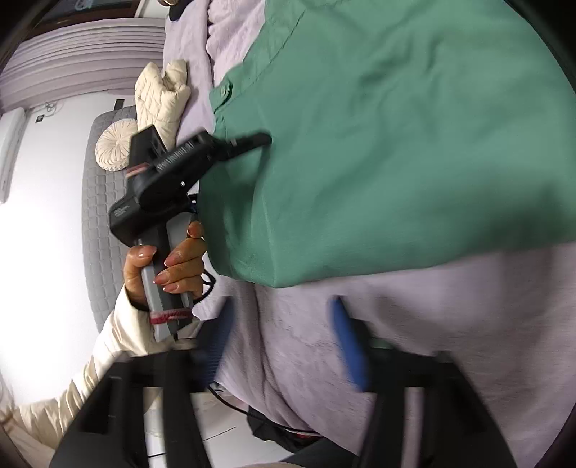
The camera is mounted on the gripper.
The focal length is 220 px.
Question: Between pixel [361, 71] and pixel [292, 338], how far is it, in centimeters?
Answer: roughly 27.1 cm

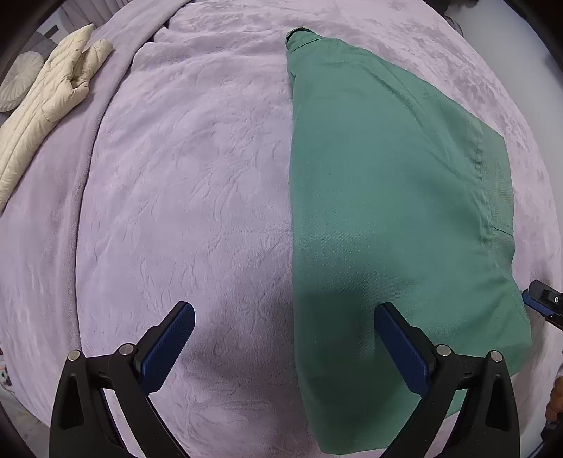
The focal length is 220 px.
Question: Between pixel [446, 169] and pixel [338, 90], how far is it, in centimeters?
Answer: roughly 10.6 cm

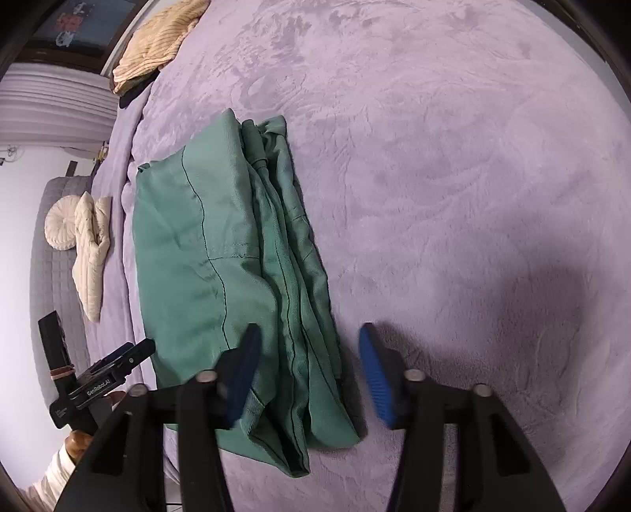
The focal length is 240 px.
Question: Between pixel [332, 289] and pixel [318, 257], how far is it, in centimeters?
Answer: roughly 2.4 cm

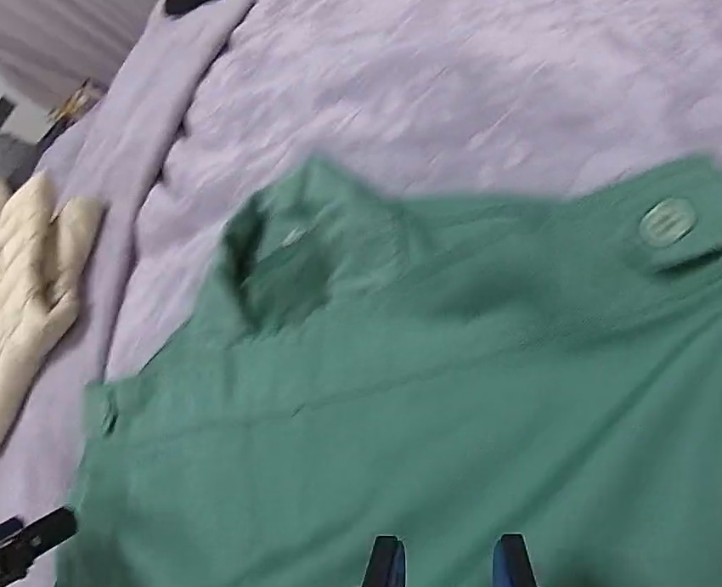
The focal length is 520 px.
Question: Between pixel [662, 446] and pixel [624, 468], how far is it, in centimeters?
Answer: roughly 1.6 cm

